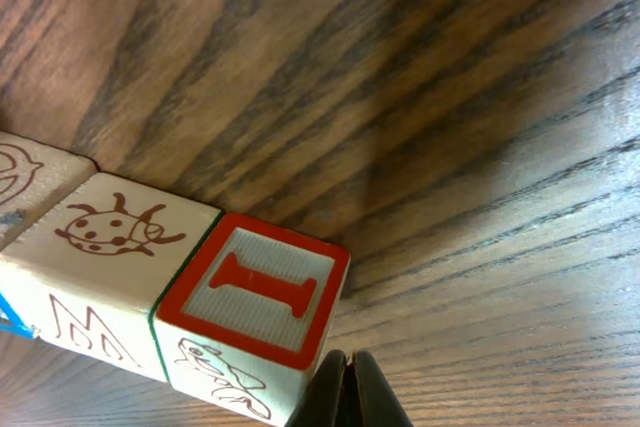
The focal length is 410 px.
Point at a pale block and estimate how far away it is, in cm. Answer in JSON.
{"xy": [87, 269], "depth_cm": 7.4}
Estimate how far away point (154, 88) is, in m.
0.074
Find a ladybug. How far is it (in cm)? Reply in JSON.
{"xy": [112, 232], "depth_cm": 8.1}
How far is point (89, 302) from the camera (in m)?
0.073
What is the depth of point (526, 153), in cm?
6.6
